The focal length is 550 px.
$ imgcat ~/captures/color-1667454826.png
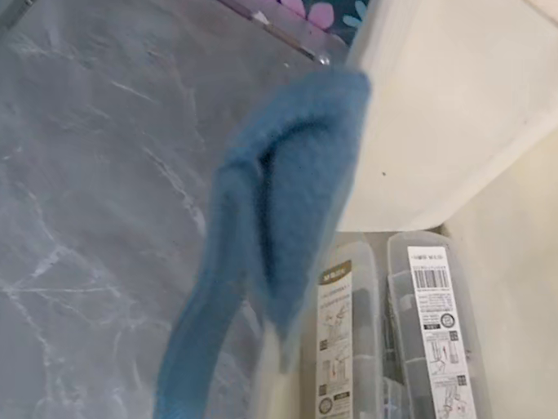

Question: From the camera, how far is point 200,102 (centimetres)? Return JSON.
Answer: {"value_cm": 35.2}

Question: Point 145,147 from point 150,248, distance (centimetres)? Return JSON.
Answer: {"value_cm": 5.7}

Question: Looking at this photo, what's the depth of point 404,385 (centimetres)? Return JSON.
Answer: {"value_cm": 27.3}

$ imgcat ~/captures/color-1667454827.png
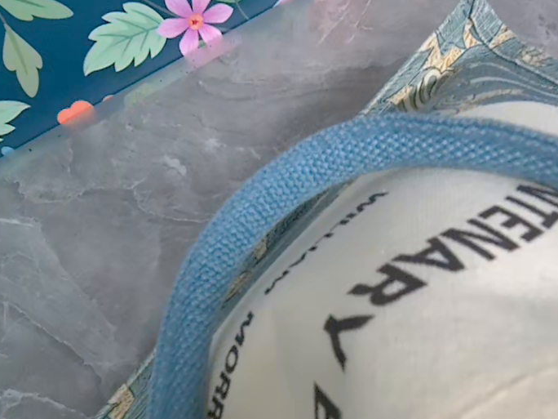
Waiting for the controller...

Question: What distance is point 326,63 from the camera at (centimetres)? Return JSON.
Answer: {"value_cm": 45.5}

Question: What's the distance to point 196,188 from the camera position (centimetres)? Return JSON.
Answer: {"value_cm": 43.8}

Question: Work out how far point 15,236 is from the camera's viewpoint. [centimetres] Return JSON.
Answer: {"value_cm": 47.4}

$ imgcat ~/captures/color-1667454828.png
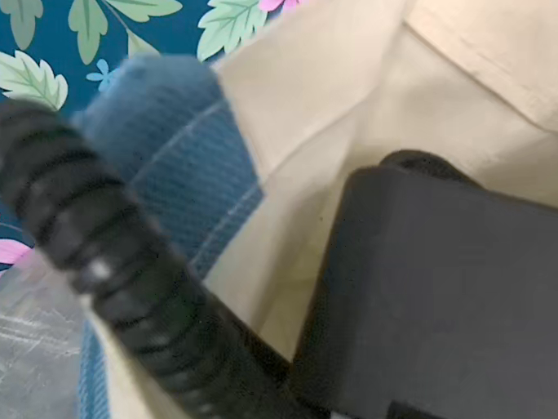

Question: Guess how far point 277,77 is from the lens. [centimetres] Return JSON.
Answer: {"value_cm": 10.0}

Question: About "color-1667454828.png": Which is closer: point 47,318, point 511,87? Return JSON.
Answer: {"value": "point 511,87"}

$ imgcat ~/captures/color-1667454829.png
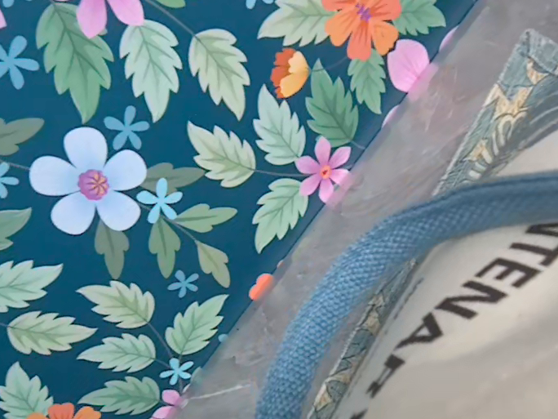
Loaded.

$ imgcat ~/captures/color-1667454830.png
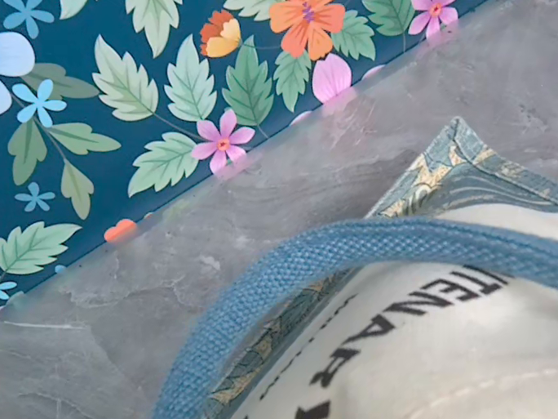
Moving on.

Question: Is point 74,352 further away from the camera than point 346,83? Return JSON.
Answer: {"value": false}

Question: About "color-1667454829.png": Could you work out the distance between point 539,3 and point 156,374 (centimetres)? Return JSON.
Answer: {"value_cm": 49.2}

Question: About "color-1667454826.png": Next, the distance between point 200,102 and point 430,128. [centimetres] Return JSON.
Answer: {"value_cm": 19.0}

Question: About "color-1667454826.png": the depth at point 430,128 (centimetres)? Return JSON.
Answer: {"value_cm": 19.2}

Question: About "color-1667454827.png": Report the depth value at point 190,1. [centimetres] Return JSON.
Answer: {"value_cm": 48.4}

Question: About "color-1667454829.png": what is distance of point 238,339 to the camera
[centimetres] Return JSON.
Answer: {"value_cm": 56.0}

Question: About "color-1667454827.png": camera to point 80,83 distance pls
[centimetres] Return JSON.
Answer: {"value_cm": 50.3}

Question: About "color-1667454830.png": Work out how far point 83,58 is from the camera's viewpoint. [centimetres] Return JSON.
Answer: {"value_cm": 48.2}

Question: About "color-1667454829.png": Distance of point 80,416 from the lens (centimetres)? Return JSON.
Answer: {"value_cm": 57.8}

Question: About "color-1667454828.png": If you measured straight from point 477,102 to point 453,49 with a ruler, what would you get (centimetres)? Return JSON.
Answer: {"value_cm": 1.3}

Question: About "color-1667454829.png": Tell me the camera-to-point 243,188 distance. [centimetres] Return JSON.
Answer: {"value_cm": 53.4}

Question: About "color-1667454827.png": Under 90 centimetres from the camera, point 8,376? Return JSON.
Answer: {"value": true}

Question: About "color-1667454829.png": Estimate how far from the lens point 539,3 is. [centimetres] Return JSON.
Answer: {"value_cm": 45.9}

